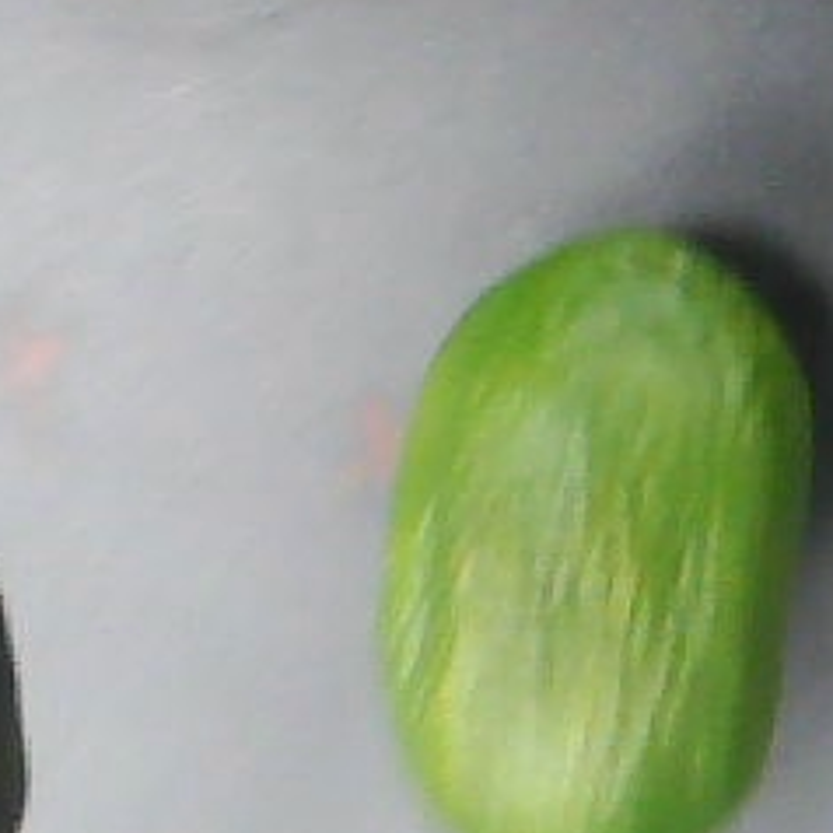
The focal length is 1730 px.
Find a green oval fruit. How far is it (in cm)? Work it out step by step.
Pixel: (596, 558)
Edges: (389, 538), (789, 605)
Size in the image = √((789 - 389)² + (605 - 538)²) = 406 px
True size ≈ 4.9 cm
Depth = focal length · true size / size in the image = 1730 · 4.9 / 406 = 20.9 cm
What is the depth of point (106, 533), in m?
0.248
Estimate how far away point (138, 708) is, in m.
0.248
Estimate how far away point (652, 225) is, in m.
0.236
